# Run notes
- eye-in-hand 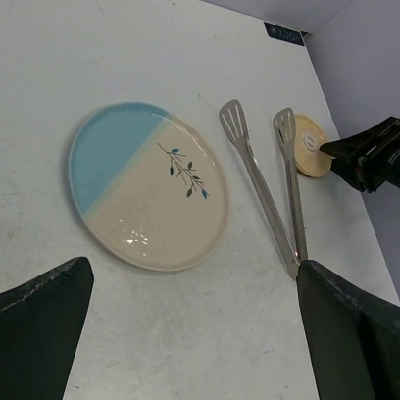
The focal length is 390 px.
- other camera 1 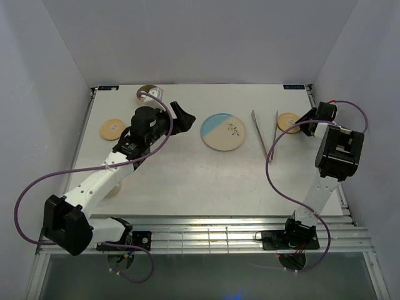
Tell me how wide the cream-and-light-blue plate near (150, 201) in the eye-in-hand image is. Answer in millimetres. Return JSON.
{"answer_mm": 203}

